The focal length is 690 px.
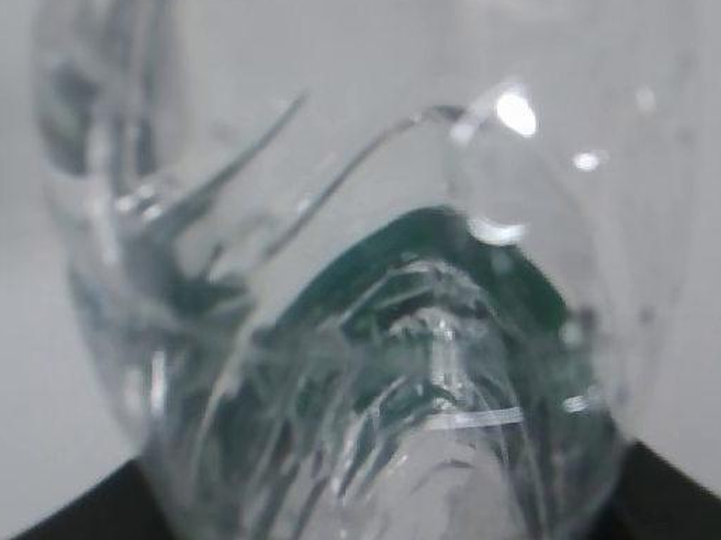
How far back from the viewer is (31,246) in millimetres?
310

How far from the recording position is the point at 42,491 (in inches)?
14.26

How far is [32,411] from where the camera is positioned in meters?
0.341

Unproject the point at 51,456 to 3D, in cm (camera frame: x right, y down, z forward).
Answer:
(-15.5, 9.3, 35.9)

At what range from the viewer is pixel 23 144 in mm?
291

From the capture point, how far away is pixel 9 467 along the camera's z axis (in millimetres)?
339

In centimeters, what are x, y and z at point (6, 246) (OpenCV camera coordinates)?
(-14.9, -1.0, 29.9)

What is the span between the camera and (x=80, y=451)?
373mm

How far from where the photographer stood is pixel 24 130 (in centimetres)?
28.9

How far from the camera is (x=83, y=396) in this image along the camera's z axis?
0.365 metres

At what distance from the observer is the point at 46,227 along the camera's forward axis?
1.027 ft

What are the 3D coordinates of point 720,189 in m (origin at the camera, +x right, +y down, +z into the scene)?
(0.175, -0.039, 0.328)
